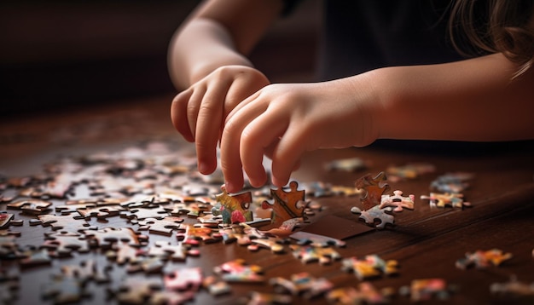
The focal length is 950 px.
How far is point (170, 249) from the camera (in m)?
0.484
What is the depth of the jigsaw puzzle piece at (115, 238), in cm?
49.9
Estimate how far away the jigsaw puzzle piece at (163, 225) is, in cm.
51.9
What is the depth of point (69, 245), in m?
0.489
